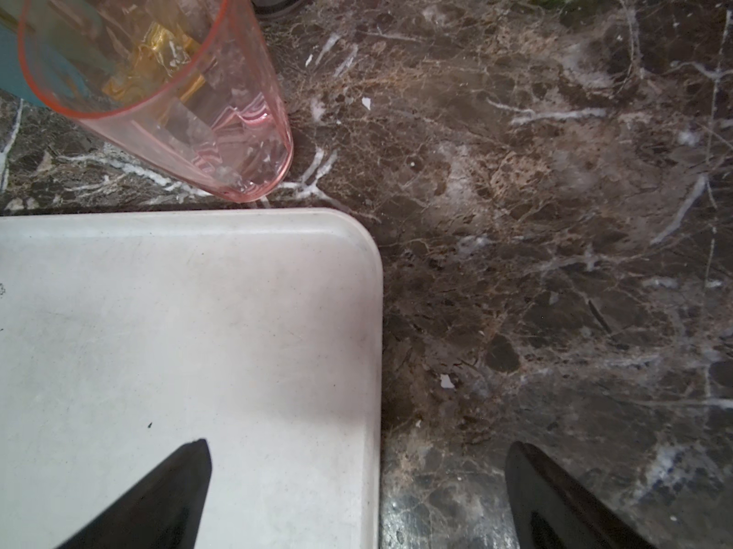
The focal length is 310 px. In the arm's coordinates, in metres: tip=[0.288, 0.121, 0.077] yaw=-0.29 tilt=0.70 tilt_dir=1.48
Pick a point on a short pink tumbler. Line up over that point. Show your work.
Short pink tumbler: pixel (186, 95)
Spot straight below the gripper: (374, 422)
Gap right in the picture ~ -0.054 m
Gap up in the picture ~ 0.108 m
Picture right, in the arm's axes = (cos(yaw), sin(yaw)) = (cos(-0.29), sin(-0.29)) = (0.958, -0.286)
Picture up, in the arm's axes = (-sin(yaw), cos(yaw)) = (0.286, 0.958)
Move = gap right * picture right + gap up * picture up = -0.054 * (0.958, -0.286) + 0.108 * (0.286, 0.958) = (-0.021, 0.119) m
Target = tip + move = (0.288, 0.121) + (-0.021, 0.119) = (0.267, 0.240) m
Length of the move = sqrt((-0.021)**2 + 0.119**2) = 0.121 m
Lined up before the move (within 0.02 m)? 0.121 >= 0.02, so no
